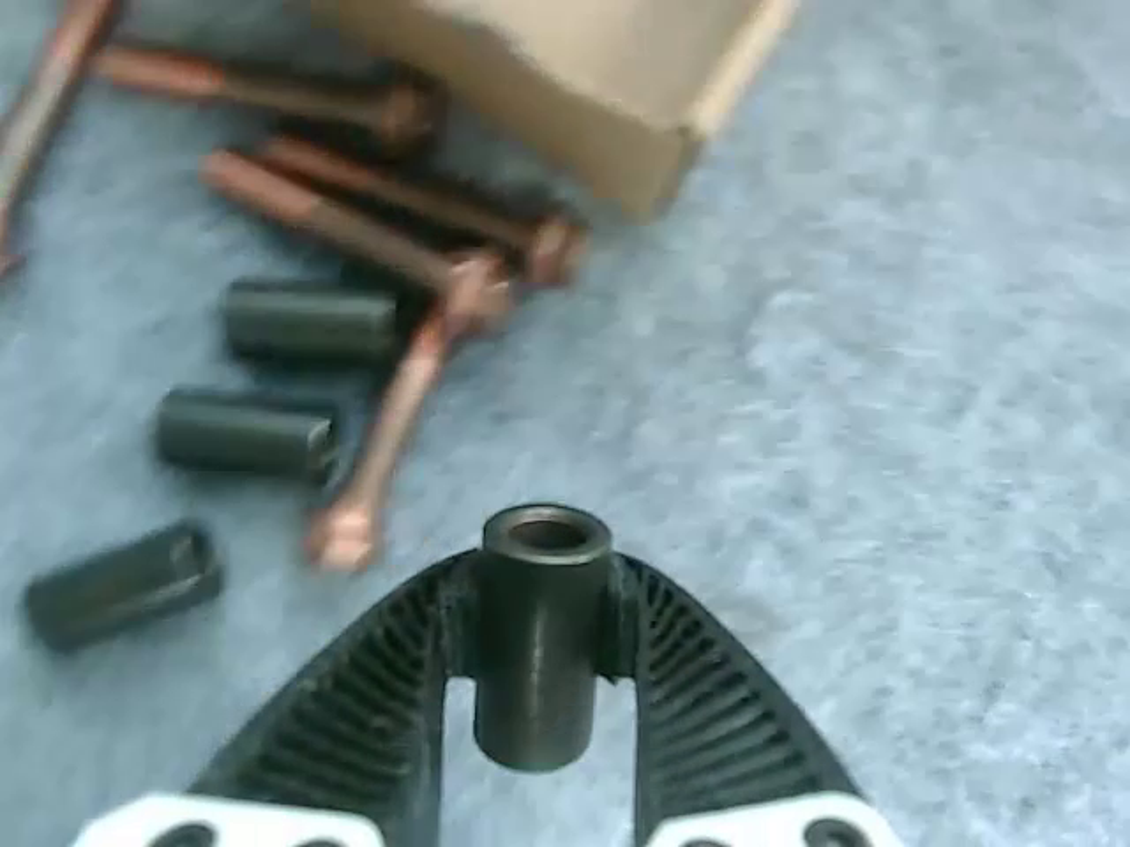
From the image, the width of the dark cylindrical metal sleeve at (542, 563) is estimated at 17 mm.
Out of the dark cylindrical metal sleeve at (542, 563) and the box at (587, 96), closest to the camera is the dark cylindrical metal sleeve.
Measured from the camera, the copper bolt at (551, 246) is 170 mm away.
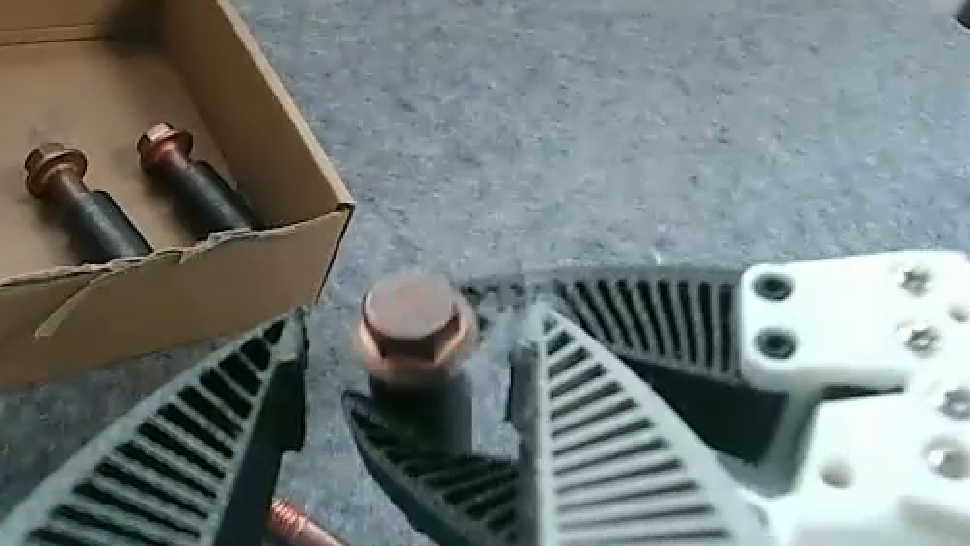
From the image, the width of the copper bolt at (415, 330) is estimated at 20 mm.
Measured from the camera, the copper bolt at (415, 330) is 137 mm away.
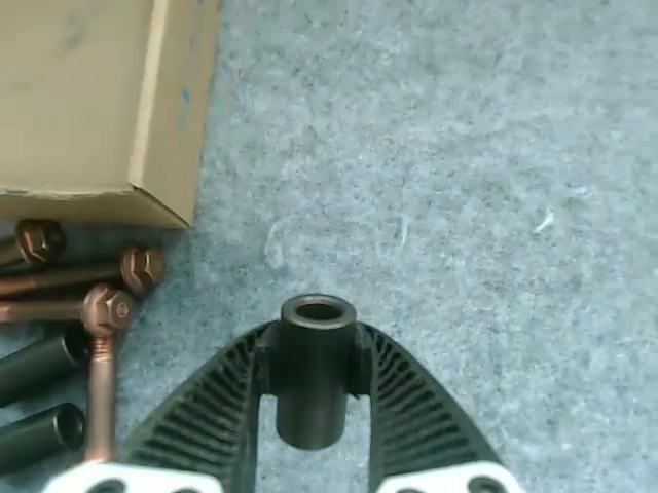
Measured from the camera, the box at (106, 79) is 209 mm away.
